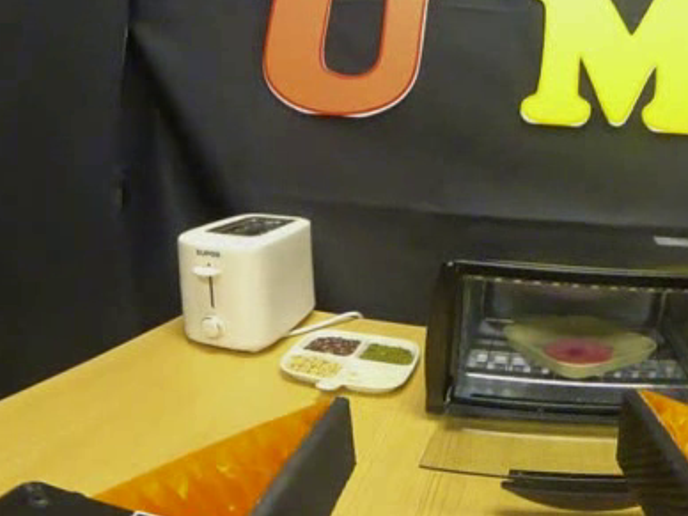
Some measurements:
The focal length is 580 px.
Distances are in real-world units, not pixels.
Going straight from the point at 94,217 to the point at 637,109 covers 916 millimetres.
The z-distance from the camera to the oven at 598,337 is 594 millimetres.
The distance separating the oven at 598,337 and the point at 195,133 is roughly 726 millimetres.
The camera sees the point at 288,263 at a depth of 750 millimetres.
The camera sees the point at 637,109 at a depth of 752 millimetres.
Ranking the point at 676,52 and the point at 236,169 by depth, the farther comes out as the point at 236,169.
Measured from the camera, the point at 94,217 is 916 millimetres away.
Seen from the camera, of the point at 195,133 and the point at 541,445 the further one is the point at 195,133.
